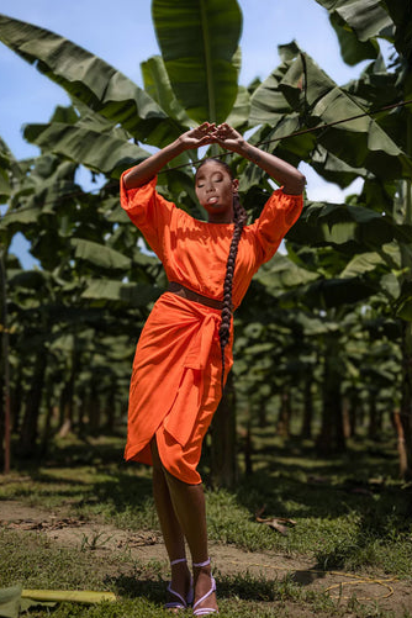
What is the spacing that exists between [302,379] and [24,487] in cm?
1617

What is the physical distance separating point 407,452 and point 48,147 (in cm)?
667

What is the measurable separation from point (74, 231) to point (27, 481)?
531cm

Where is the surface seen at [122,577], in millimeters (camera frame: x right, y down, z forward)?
(-507, 1634, 3385)

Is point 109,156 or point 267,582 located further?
point 109,156

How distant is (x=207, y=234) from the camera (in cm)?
313

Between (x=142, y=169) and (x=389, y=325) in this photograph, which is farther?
(x=389, y=325)

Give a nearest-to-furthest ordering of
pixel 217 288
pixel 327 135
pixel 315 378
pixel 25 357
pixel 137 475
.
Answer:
pixel 217 288, pixel 327 135, pixel 137 475, pixel 25 357, pixel 315 378

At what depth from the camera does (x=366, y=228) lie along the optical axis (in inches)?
228

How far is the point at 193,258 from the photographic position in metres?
3.04

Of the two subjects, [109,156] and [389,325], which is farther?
[389,325]

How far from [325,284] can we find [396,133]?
274 cm

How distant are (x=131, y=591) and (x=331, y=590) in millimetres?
1195

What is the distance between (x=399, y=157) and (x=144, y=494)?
4820 millimetres

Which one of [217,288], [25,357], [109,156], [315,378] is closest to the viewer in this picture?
[217,288]

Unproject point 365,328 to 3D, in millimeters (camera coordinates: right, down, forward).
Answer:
(3403, 416, 11810)

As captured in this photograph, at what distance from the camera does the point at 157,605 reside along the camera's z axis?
9.52ft

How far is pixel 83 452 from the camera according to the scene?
45.4 feet

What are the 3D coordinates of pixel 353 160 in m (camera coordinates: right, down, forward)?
(1.40, -1.40, 5.21)

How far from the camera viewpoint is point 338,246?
20.2ft

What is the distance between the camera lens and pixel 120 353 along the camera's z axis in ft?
68.6

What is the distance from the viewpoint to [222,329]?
2.93 m

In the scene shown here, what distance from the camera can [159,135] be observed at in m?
6.12
